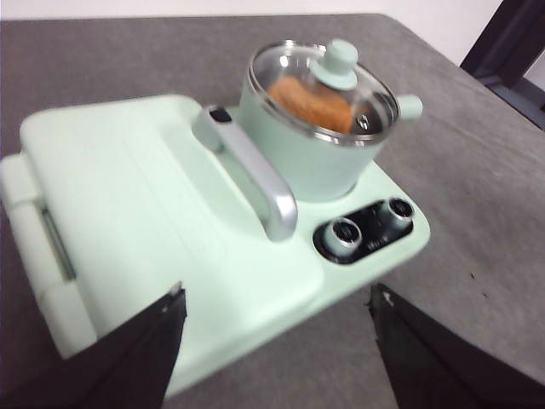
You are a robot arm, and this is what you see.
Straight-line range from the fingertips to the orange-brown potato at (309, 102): 0.28 m.
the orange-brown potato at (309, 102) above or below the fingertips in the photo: Above.
